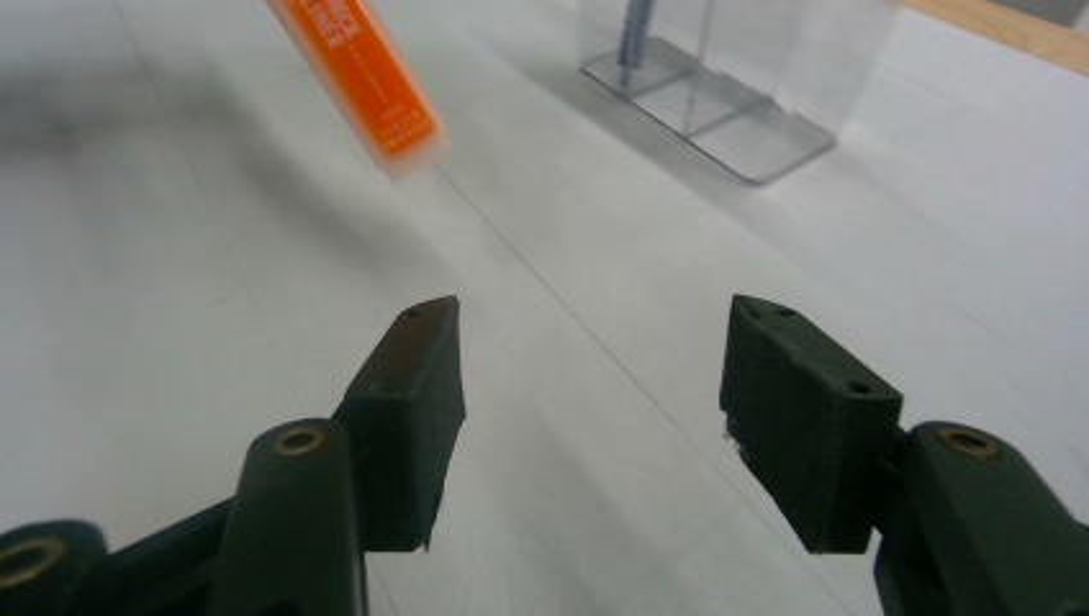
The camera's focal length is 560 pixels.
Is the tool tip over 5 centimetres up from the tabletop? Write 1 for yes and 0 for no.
1
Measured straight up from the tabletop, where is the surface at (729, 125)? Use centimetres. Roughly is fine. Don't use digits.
two centimetres
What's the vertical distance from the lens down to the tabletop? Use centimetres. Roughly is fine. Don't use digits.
sixteen centimetres
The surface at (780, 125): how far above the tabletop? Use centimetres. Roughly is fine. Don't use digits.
three centimetres
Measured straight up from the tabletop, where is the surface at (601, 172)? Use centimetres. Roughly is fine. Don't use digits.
zero centimetres
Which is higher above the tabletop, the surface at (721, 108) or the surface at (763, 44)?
the surface at (763, 44)
